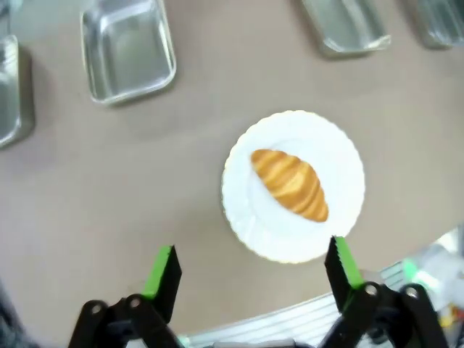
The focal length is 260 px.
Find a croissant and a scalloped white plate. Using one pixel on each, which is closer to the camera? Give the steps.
Croissant: pixel (292, 181), depth ~ 34.1 cm
Scalloped white plate: pixel (280, 235), depth ~ 38.5 cm
Depths: 34.1 < 38.5
Closer: croissant
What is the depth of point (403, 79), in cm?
40.0
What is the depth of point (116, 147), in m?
0.368
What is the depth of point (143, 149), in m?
0.372
